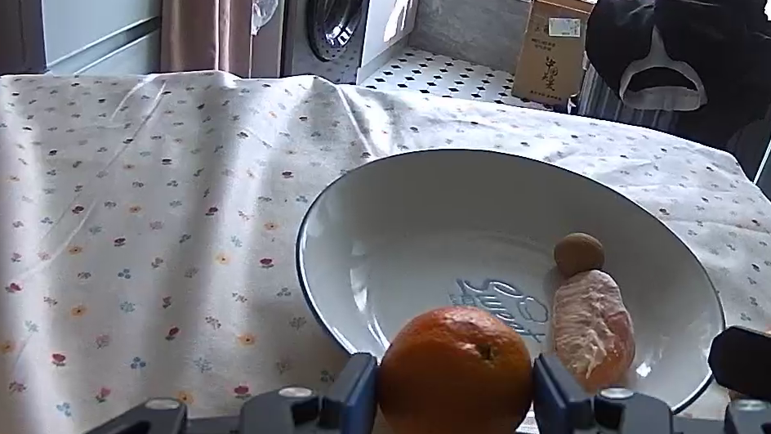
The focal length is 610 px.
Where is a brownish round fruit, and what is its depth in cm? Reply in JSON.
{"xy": [580, 253], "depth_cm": 32.0}
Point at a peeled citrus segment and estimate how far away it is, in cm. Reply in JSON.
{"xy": [589, 319], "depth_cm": 27.8}
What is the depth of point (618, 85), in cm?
119.6
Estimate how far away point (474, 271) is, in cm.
31.9
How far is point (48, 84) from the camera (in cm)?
42.1
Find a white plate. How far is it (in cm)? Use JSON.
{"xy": [407, 234], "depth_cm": 32.1}
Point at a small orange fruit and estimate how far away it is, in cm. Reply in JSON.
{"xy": [457, 371], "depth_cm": 13.5}
